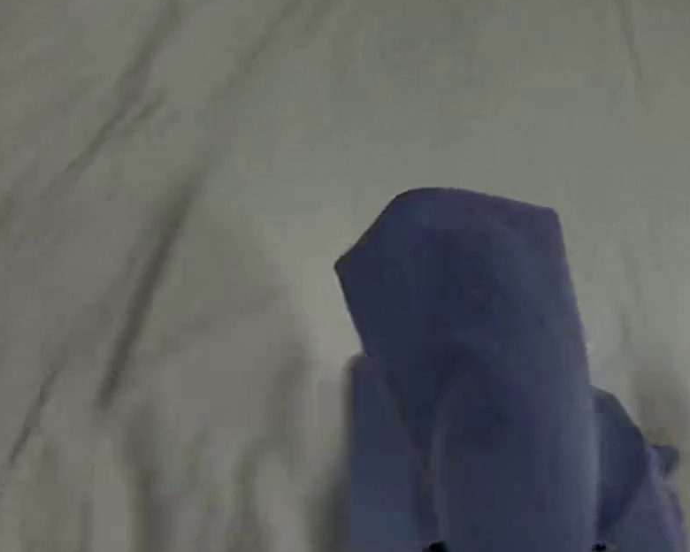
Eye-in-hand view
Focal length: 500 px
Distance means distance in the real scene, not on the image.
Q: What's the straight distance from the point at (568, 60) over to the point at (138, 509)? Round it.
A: Approximately 22 inches.
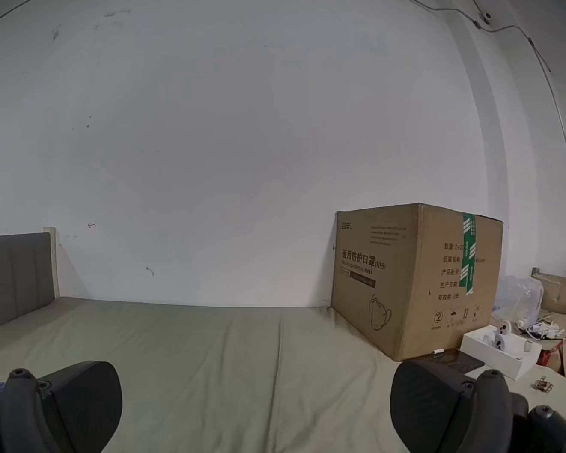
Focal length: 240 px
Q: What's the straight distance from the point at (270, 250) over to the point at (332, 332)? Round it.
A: Approximately 19 inches.
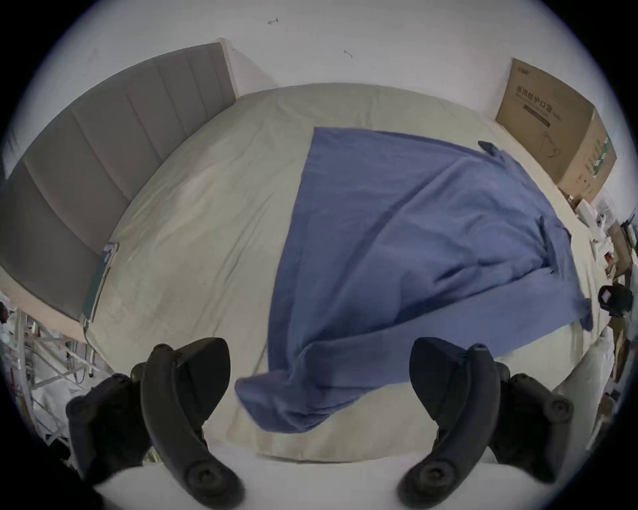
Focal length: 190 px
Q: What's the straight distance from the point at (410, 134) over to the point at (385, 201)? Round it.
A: Approximately 10 inches.
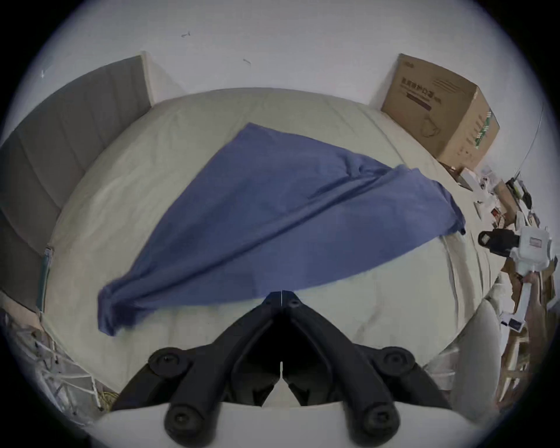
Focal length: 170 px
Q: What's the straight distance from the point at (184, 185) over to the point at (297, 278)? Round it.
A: Approximately 9 inches.
